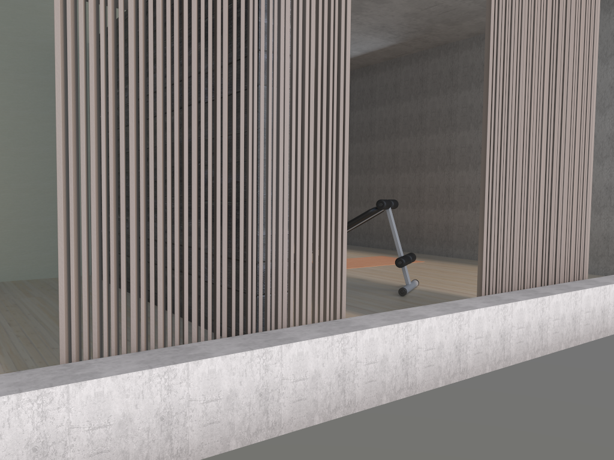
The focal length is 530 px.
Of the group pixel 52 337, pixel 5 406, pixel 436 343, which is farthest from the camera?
pixel 52 337

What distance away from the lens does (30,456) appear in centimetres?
134

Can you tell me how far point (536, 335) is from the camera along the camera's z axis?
271 centimetres

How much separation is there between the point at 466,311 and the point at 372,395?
0.61 meters

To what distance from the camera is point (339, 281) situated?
7.16 ft

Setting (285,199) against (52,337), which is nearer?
(285,199)

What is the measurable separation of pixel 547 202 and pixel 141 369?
252 centimetres

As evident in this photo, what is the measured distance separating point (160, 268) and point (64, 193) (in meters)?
0.37

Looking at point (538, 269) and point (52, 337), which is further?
point (538, 269)

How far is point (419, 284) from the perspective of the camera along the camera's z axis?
472 cm

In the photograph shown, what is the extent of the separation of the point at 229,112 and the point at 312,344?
1396 millimetres

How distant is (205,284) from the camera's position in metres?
3.01

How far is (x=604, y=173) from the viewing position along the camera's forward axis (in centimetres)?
535

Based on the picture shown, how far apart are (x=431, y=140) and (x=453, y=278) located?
8.67ft

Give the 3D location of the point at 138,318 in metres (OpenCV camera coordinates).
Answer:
(-0.55, 0.29, 1.73)

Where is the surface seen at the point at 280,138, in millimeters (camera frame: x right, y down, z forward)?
(-99, -340, 1979)

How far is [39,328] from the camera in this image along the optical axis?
9.82 feet

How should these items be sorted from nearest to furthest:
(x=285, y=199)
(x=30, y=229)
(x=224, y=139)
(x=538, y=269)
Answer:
(x=224, y=139)
(x=285, y=199)
(x=538, y=269)
(x=30, y=229)

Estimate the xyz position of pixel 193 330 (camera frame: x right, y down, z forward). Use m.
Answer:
(-0.39, 0.34, 1.82)

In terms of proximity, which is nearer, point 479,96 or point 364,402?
point 364,402

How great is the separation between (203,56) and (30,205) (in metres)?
3.59

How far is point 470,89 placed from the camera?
6.61 m

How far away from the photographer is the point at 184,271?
1781 mm
